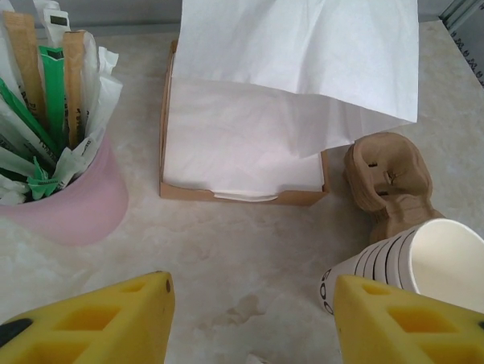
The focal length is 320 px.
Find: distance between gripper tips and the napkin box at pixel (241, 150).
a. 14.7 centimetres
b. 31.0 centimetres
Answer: b. 31.0 centimetres
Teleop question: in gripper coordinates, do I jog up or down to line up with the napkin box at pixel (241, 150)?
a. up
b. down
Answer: b. down
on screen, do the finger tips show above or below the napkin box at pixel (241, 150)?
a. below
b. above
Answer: a. below
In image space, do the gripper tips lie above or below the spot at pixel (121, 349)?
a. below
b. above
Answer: b. above
